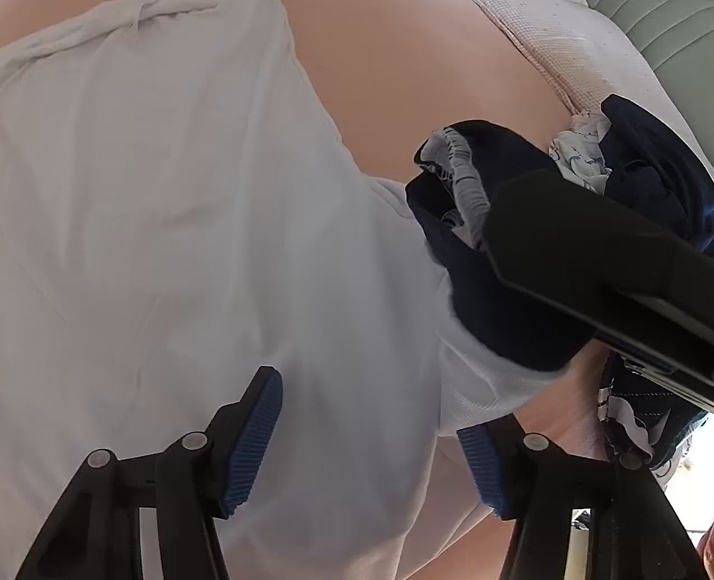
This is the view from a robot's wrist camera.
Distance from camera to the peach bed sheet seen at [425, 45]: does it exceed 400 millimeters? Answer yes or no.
No
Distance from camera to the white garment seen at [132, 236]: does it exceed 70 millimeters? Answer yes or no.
Yes
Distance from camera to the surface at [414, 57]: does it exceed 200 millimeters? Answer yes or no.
Yes
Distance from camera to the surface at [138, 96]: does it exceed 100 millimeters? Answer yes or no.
Yes
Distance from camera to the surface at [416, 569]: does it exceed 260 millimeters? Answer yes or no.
No
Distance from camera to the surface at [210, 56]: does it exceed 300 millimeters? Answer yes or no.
No
